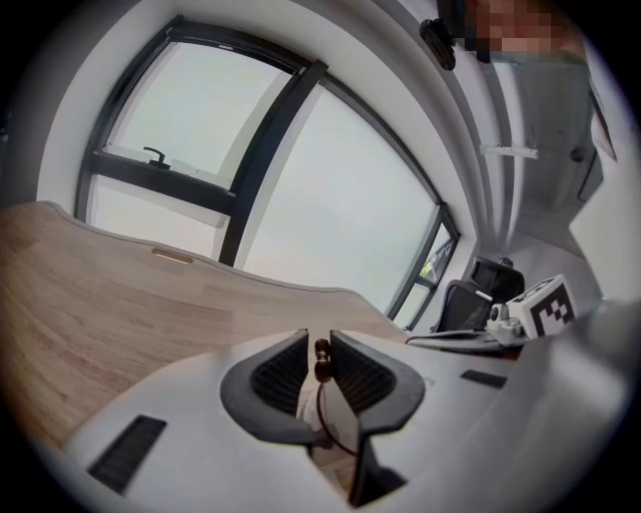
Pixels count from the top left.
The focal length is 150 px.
Q1. Is the point at x=297, y=250 more than 53 cm from where the picture was taken?
A1. Yes.

Q2. What's the depth of the point at x=435, y=207 in this frame in cm?
A2. 140.0 cm.

Q3. Length of the straight line joining the point at x=353, y=372 and the point at x=297, y=250 in cm?
A3. 84.0 cm.

Q4. Work out how far the point at x=409, y=319 is from the camera's viewpoint. [cm]
A4. 203.0 cm.

